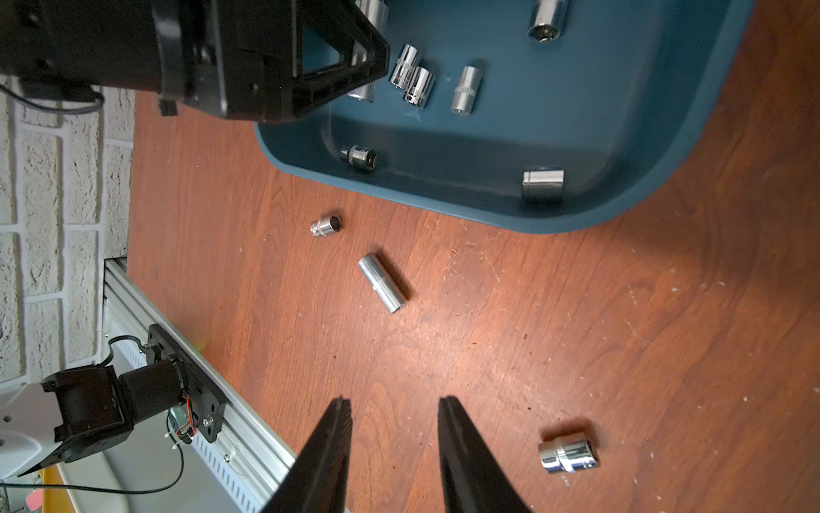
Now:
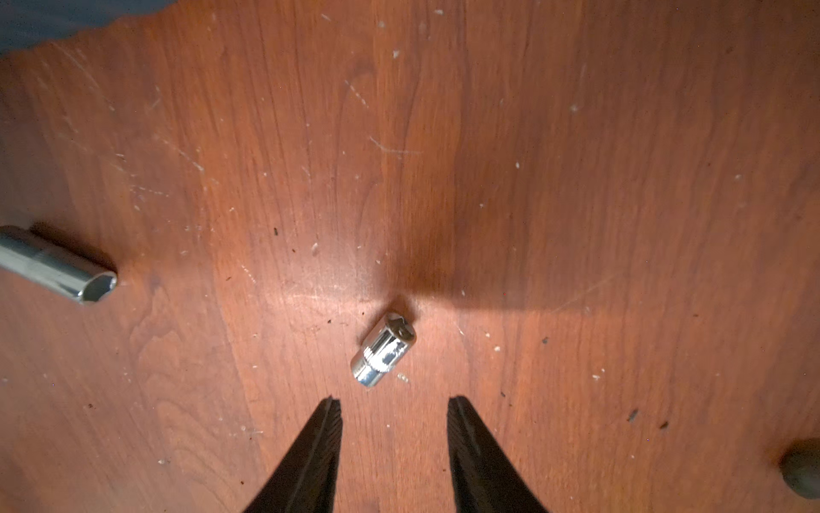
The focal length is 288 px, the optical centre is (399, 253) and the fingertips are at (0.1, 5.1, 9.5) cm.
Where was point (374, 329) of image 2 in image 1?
[568, 436]
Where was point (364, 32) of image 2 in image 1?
[657, 269]
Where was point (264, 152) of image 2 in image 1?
[546, 293]
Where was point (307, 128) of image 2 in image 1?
[584, 296]
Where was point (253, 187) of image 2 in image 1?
[526, 306]
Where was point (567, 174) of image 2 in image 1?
[792, 429]
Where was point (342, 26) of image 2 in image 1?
[642, 259]
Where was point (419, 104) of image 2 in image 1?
[677, 323]
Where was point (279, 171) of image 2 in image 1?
[550, 307]
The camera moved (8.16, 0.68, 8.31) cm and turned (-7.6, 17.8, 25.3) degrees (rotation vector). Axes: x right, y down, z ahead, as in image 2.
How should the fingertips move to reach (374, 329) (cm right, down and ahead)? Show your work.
Match in image 1: (568, 436)
Lens distortion: small
Without the rotation = (568, 436) rotated by (7.6, -17.8, -25.3) degrees = (501, 313)
Disparity in x = 501 - 374 = 127 px
Pixels from centre = 501 - 399 = 102 px
Depth = (focal length × move right - pixels from centre × move ahead) / disparity = (288 × 8.16 - 102 × 8.31) / 127 = (2350.08 - 847.62) / 127 = 1502.46 / 127 = 11.8 cm
Right of the camera ≈ -1.0 cm
Down from the camera ≈ 2.9 cm
Offset = (right, down, depth) - fingertips = (-1.0, 2.9, 11.8) - (0.1, 5.1, 9.5) = (-1.1, -2.2, 2.3) cm
Is that point where the fingertips would close? no
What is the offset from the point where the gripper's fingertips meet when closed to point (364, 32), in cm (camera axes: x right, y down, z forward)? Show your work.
Match in image 1: (657, 269)
Lens distortion: small
Without the rotation = (657, 269) rotated by (7.6, -17.8, -25.3) degrees = (512, 156)
Disparity in x = 512 - 364 = 148 px
Pixels from centre = 512 - 399 = 113 px
Depth = (focal length × move right - pixels from centre × move ahead) / disparity = (288 × 8.16 - 113 × 8.31) / 148 = (2350.08 - 939.03) / 148 = 1411.05 / 148 = 9.5 cm
Right of the camera ≈ -1.2 cm
Down from the camera ≈ -6.8 cm
Offset = (right, down, depth) - fingertips = (-1.2, -6.8, 9.5) - (0.1, 5.1, 9.5) = (-1.3, -11.9, 0.0) cm
Is that point where the fingertips would close? no
